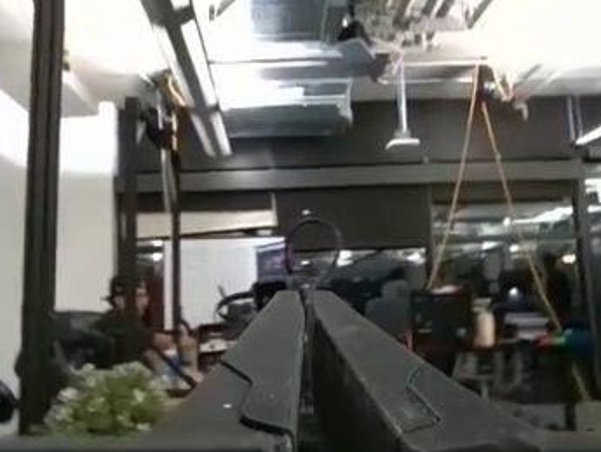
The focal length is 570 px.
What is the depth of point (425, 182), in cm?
452.1
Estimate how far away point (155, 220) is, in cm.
370.7
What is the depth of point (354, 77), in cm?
384.1
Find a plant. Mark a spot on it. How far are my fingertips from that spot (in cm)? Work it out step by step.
Where the fingertips would meet: at (314, 322), depth ≈ 10.9 cm
Plant: at (112, 402), depth ≈ 62.2 cm
Ahead = object depth - fingertip depth = 62.2 - 10.9 = 51.3 cm
Right of the fingertips ≈ -17.2 cm
Down from the fingertips ≈ 17.5 cm
Straight-line distance = sqrt(ahead^2 + right^2 + down^2) = sqrt(51.3^2 + (-17.2)^2 + 17.5^2) = 56.9 cm
